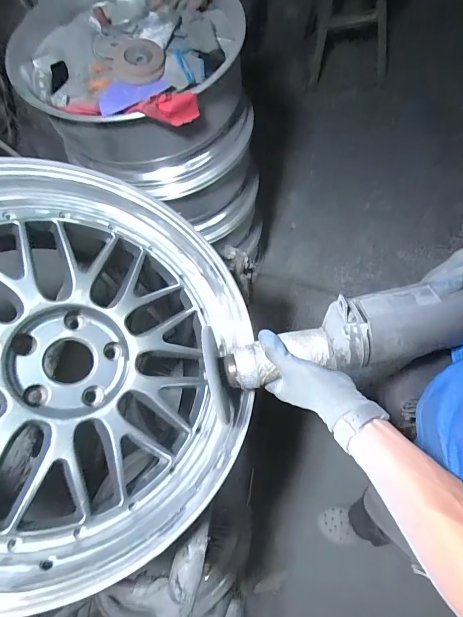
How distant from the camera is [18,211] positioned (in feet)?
1.656

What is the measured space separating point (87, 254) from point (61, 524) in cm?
45.8

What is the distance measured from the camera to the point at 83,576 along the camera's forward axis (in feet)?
1.310

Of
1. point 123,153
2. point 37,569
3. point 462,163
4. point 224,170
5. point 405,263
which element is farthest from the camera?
point 462,163

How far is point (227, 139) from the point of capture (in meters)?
0.850

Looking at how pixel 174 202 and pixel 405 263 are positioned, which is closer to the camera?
pixel 174 202

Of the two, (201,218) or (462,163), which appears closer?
(201,218)

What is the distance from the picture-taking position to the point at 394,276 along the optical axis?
4.267 ft

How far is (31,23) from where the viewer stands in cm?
81.5

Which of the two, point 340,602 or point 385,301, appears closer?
point 385,301

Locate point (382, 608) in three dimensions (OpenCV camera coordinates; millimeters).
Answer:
(458, 903, 1010)

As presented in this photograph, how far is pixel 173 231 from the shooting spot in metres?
0.570

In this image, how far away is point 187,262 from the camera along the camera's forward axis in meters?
0.593

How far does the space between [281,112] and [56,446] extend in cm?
175.7

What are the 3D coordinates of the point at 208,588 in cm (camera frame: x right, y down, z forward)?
(-5.4, 70.0, 87.9)

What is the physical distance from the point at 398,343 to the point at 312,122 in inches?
64.12

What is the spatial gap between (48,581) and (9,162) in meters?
0.484

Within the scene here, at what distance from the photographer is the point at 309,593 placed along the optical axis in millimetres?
1036

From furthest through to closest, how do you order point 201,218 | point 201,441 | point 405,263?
point 405,263
point 201,218
point 201,441

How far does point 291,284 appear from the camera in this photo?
1.384 m

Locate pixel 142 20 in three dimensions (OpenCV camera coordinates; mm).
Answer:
(-179, -595, 750)

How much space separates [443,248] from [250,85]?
113.9 centimetres

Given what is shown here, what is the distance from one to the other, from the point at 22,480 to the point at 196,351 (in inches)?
13.58
